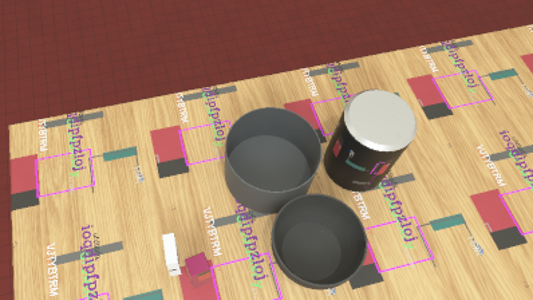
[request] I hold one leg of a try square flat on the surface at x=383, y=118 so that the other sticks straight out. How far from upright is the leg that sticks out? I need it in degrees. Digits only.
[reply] 0
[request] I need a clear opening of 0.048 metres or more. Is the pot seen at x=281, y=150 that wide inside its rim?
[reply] yep
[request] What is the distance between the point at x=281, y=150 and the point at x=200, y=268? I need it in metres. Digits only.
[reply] 0.192
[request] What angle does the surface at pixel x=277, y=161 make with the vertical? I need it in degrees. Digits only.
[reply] 90
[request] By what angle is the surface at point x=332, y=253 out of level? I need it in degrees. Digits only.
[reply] 1
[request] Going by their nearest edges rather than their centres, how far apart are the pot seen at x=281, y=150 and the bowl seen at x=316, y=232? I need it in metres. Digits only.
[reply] 0.005
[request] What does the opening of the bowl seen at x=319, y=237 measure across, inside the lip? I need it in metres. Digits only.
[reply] 0.091
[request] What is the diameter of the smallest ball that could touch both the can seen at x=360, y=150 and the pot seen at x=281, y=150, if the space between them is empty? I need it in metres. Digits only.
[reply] 0.016
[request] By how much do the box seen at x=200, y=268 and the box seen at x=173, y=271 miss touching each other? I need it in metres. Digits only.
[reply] 0.007
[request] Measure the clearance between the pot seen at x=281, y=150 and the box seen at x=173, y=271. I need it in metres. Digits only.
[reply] 0.085
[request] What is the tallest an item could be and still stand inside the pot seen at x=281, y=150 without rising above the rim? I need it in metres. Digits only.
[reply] 0.061
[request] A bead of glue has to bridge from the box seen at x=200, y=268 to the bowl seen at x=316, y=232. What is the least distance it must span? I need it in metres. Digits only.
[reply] 0.065
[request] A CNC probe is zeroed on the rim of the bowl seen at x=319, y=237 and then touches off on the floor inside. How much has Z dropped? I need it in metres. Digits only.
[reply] 0.045
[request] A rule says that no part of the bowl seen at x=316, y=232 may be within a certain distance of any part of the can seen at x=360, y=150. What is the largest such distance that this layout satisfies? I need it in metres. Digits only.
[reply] 0.039
